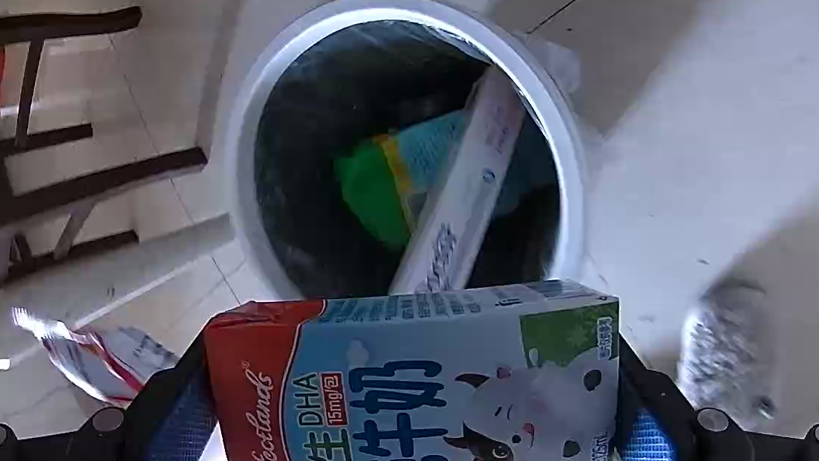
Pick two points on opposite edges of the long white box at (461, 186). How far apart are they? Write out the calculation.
Real size ≈ 4.0 cm
Edges: (438, 177), (496, 201)
Apparent size = sqrt((496 - 438)^2 + (201 - 177)^2) = 63 px
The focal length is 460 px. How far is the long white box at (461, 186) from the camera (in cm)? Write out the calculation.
Distance from the camera = focal length * real size / apparent size = 460 * 4.0 / 63 = 29.2 cm
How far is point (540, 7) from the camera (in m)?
0.444
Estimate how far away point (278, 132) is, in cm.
33.0
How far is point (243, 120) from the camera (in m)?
0.301
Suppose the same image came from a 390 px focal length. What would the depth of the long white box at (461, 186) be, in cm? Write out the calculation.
Distance from the camera = focal length * real size / apparent size = 390 * 4.0 / 63 = 24.8 cm
